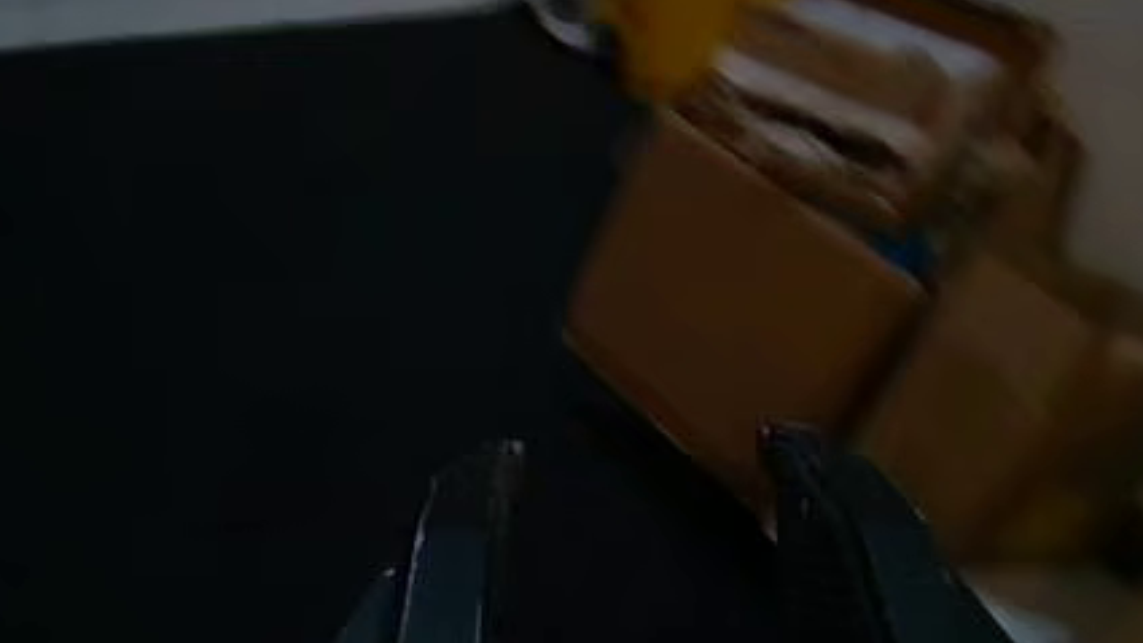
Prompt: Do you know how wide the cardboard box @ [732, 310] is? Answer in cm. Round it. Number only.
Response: 24

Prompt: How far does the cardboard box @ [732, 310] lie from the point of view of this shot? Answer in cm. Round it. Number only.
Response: 84

